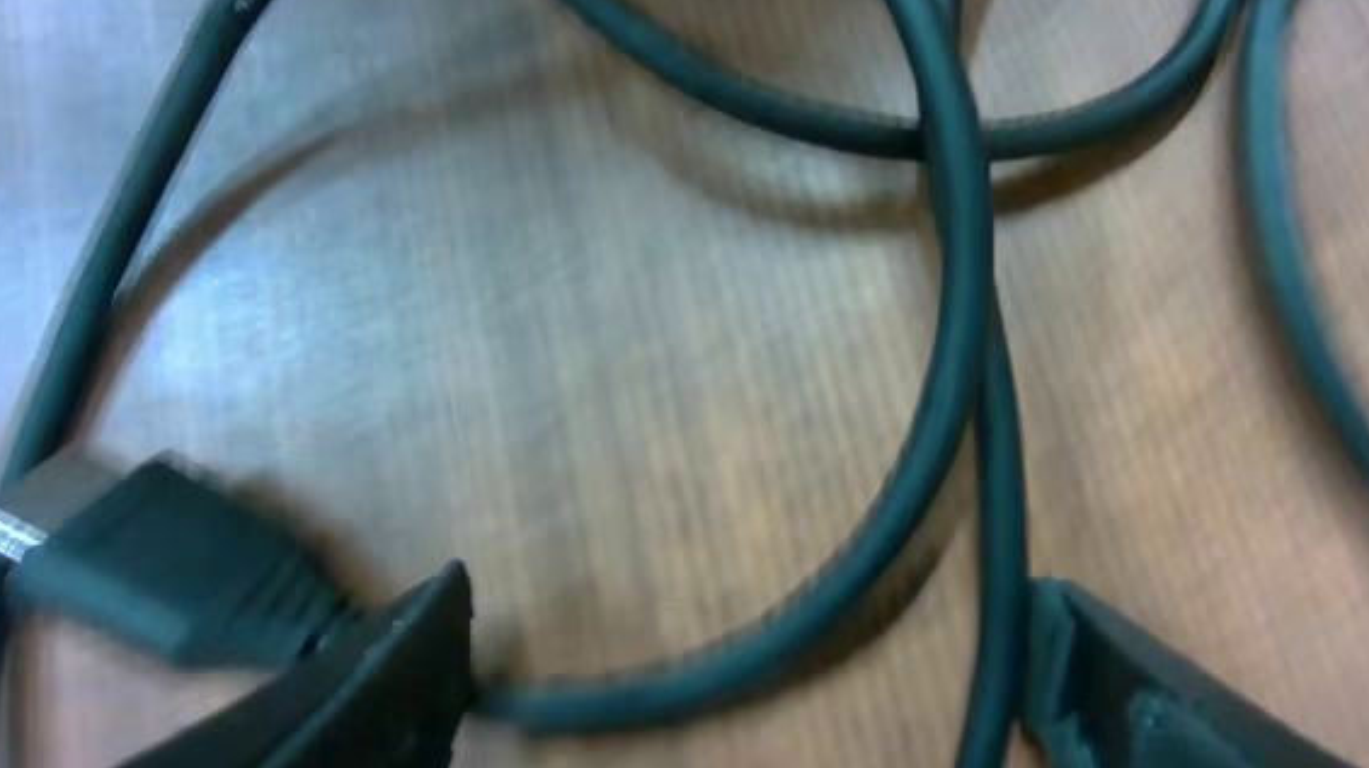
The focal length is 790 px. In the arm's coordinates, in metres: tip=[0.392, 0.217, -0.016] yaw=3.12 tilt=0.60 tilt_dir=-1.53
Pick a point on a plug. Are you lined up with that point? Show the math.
Plug: at (170, 568)
Where the gripper would land if lowered vertically: (752, 617)
Gap right in the picture: about -0.075 m
Gap up in the picture: about 0.005 m
Picture right, in the arm's axes = (cos(yaw), sin(yaw)) = (cos(3.12), sin(3.12)) = (-1.000, 0.022)
Picture up, in the arm's axes = (-sin(yaw), cos(yaw)) = (-0.022, -1.000)
Move = gap right * picture right + gap up * picture up = -0.075 * (-1.000, 0.022) + 0.005 * (-0.022, -1.000) = (0.075, -0.007) m
Target = tip + move = (0.392, 0.217) + (0.075, -0.007) = (0.467, 0.210) m
Distance to move = sqrt(0.075^2 + (-0.007)^2) = 0.075 m
Lined up (within 0.02 m)? 0.075 >= 0.02, so no
